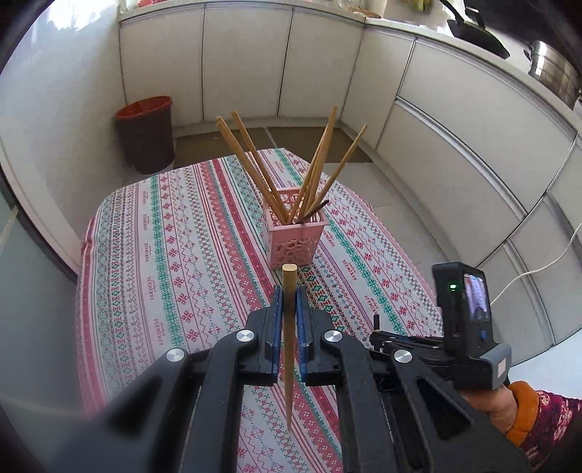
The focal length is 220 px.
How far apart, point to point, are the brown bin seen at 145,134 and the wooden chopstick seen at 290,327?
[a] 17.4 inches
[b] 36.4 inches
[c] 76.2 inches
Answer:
b
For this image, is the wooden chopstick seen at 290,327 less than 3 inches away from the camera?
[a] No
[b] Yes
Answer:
a
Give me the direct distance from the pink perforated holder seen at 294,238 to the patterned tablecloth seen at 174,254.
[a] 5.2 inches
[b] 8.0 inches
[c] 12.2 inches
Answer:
b
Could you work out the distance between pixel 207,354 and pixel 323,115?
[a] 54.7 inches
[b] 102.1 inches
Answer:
a
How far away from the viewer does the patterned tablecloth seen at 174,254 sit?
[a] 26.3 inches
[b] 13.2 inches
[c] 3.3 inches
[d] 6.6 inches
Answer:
b
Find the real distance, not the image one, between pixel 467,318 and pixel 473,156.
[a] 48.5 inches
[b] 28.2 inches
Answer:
b
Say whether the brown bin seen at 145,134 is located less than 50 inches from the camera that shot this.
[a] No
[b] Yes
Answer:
b
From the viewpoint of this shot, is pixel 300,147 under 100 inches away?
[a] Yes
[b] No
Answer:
a
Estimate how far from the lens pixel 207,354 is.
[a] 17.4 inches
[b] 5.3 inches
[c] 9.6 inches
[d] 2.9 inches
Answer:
d
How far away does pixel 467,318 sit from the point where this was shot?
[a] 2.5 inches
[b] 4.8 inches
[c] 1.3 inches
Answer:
b
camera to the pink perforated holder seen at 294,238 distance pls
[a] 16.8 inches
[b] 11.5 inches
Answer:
b
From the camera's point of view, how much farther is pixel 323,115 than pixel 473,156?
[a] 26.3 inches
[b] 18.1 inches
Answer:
a
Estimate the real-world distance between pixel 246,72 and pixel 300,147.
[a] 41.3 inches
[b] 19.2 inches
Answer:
b
